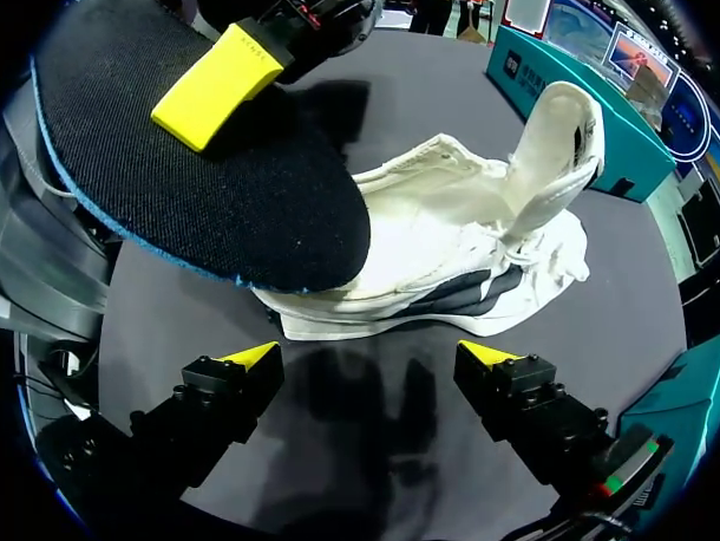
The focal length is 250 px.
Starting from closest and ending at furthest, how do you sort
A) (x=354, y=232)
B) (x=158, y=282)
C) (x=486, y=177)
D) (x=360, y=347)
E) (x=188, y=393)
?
(x=188, y=393) < (x=354, y=232) < (x=486, y=177) < (x=360, y=347) < (x=158, y=282)

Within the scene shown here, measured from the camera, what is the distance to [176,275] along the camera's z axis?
0.211 meters

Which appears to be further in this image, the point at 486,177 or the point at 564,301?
the point at 564,301

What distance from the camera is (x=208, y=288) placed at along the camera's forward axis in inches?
8.06

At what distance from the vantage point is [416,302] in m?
0.123

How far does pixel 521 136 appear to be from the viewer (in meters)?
0.290

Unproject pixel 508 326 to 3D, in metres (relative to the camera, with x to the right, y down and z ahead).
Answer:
(0.122, 0.048, 0.178)

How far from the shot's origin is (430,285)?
109 mm

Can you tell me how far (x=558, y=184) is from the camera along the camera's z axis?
2.26 inches

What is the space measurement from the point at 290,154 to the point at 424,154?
7.2 centimetres

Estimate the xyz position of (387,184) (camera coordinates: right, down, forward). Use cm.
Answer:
(1.6, -5.1, 14.3)

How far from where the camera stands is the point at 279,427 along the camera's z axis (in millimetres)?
160

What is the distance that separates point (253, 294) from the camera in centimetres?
20.3

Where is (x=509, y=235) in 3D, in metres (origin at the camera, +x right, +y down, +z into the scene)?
(0.072, -0.016, 0.105)

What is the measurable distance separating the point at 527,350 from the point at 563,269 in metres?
0.077

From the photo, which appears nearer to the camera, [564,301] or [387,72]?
[564,301]

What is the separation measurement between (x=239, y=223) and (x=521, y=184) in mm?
145

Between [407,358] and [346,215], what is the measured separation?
0.125 m

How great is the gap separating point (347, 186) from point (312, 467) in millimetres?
196

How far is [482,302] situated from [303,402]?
14.6 cm

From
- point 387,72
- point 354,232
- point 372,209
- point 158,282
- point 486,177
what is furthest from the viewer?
point 387,72

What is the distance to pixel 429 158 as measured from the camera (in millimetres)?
122

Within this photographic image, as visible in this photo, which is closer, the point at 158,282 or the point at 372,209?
the point at 372,209
